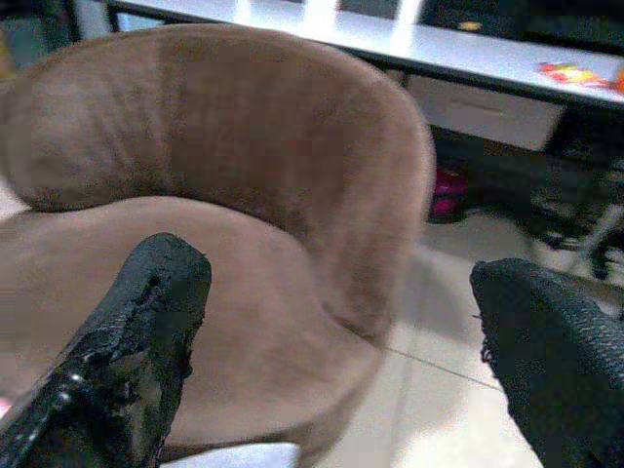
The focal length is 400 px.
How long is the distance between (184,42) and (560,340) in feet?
3.053

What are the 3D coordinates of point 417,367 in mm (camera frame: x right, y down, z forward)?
(286, 366, 1062)

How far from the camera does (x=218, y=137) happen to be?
2.759 ft

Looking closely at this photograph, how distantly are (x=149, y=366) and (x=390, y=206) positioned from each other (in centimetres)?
53.8

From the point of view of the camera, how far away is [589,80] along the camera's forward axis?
86.5 cm

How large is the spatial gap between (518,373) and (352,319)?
1.831 ft

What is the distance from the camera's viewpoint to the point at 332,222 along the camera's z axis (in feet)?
2.156

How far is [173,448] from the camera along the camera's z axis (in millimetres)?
496

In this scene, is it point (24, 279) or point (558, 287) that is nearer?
point (558, 287)

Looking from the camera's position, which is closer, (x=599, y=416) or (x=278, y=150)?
(x=599, y=416)

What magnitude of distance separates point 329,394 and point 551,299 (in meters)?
0.540

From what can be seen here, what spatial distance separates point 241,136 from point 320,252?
1.023 feet

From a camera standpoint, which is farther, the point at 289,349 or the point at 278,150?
the point at 278,150

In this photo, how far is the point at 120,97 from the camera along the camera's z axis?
81.5cm

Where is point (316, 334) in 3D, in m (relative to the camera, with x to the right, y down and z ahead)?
(0.008, 0.167, 0.633)

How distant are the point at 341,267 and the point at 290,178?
258mm

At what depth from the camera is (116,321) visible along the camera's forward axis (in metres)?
0.062

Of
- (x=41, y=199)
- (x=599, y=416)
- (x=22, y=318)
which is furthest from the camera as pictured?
(x=41, y=199)

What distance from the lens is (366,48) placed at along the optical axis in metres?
0.873

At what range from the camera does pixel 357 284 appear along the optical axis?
0.601 meters

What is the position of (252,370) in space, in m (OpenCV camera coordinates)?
(-0.084, 0.198, 0.559)

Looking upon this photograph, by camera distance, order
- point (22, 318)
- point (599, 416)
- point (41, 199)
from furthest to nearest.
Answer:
point (41, 199), point (22, 318), point (599, 416)

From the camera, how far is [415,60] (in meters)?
0.848
